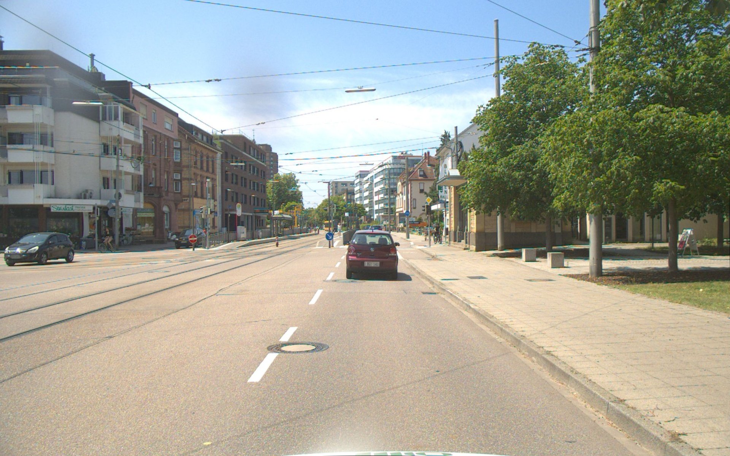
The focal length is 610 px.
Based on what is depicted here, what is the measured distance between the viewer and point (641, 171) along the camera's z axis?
16143mm

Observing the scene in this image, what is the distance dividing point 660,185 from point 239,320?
1017cm

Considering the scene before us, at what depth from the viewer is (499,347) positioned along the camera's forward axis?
8.12 m

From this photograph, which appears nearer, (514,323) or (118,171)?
(514,323)

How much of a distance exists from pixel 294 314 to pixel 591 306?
17.5 ft

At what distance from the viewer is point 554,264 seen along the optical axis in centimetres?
2157

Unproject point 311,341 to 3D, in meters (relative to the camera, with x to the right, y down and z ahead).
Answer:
(-0.82, 1.54, 8.46)

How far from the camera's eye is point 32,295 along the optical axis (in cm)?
1547

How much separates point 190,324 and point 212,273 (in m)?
12.4

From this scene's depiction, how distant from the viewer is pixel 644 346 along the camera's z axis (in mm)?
7231

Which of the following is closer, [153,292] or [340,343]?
[340,343]

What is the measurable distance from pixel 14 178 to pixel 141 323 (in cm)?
4566

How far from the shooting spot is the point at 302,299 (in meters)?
13.5

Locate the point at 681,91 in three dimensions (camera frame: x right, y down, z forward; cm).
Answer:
(959, -391, 1899)

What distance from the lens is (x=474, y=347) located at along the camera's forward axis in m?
8.07

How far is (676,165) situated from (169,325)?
1239 cm

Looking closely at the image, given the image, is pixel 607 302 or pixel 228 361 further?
pixel 607 302

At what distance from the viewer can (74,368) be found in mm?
6967

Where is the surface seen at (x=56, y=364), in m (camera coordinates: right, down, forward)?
(-3.70, 1.57, 7.21)

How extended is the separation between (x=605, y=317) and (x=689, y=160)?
8.58 metres

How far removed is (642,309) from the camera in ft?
33.4

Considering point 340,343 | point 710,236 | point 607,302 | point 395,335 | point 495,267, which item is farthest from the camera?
point 710,236

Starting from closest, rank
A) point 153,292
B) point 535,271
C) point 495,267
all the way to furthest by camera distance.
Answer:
point 153,292 < point 535,271 < point 495,267
